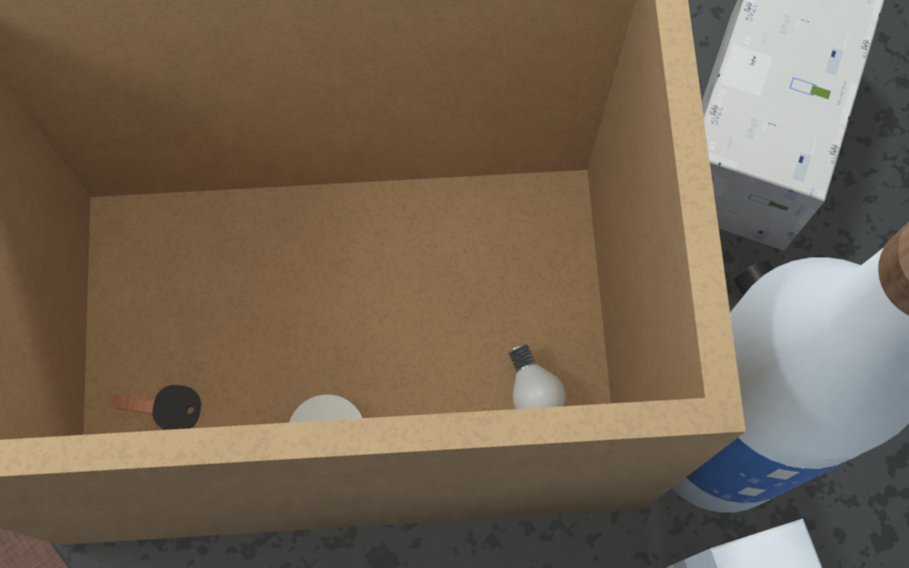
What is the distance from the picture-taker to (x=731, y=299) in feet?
2.158

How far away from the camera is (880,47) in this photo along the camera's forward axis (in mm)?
704

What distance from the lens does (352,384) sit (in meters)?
0.639

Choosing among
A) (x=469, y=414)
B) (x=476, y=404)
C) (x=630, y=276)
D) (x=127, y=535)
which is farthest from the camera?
(x=476, y=404)

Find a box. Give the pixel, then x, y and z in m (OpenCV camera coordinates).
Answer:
(782,109), at (0.164, -0.087, 0.607)

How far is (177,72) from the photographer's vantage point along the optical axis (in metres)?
0.538

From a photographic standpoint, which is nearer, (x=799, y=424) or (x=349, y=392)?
(x=799, y=424)

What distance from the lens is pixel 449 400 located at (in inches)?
25.08

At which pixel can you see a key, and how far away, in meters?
[165,406], 0.632 meters

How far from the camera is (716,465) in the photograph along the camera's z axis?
0.535 meters

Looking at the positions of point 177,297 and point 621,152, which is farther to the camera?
point 177,297

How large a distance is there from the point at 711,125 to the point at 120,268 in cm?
32.1

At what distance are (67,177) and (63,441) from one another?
0.251 m

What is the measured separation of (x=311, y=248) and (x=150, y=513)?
190 mm

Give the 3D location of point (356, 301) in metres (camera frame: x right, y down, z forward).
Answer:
(-0.053, 0.009, 0.653)

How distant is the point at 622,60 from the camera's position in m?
0.543

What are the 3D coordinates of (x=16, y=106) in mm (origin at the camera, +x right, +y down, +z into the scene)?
(-200, -81, 554)

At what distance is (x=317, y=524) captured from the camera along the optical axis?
1.970ft

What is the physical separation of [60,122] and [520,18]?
0.749 ft
